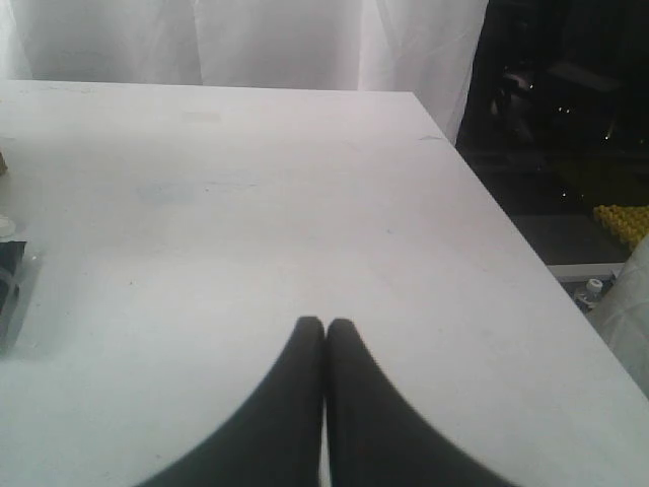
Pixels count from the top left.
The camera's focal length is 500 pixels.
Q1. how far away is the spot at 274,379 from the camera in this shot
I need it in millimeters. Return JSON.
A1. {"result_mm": 87}

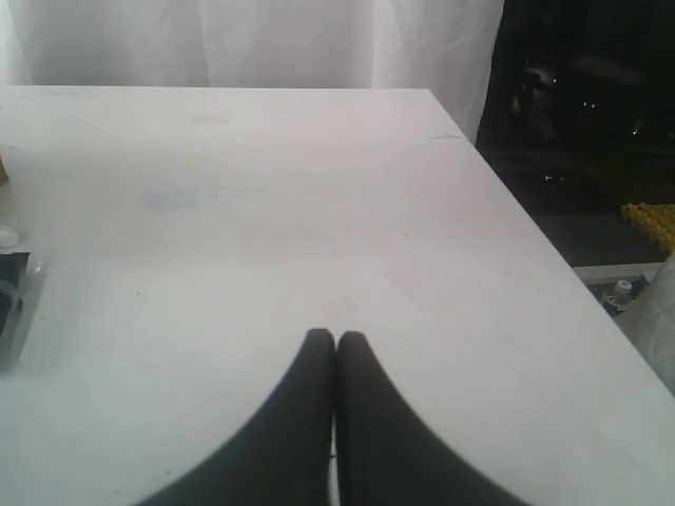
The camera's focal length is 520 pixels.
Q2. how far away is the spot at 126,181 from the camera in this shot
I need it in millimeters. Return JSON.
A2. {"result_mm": 503}

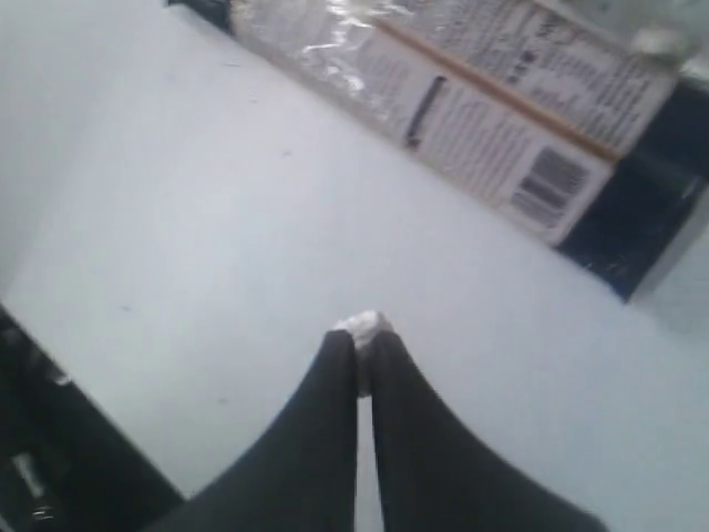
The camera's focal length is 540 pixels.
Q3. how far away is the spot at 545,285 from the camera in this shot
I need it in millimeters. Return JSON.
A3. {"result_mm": 271}

